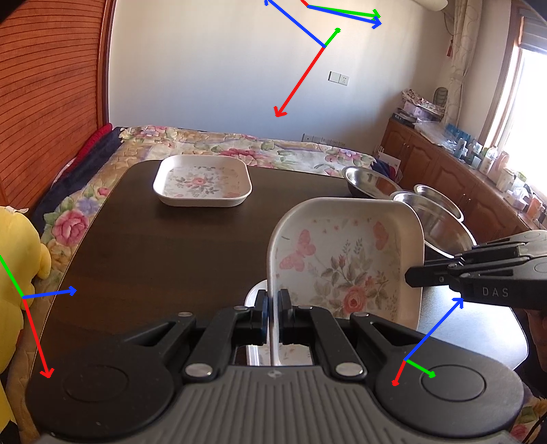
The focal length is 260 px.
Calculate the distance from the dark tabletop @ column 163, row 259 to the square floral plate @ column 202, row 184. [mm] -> about 171 millimetres
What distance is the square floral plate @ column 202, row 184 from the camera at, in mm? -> about 400 millimetres
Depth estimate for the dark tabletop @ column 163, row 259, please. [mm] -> about 271 millimetres
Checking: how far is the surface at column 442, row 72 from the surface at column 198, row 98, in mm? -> about 2267 millimetres
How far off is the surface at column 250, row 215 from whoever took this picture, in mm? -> about 364 millimetres
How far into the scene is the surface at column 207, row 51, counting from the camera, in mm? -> about 1522 millimetres
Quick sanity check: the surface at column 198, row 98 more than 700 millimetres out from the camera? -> yep
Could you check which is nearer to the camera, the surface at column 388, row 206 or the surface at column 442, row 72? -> the surface at column 388, row 206
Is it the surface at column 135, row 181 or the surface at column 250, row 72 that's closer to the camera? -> the surface at column 135, row 181
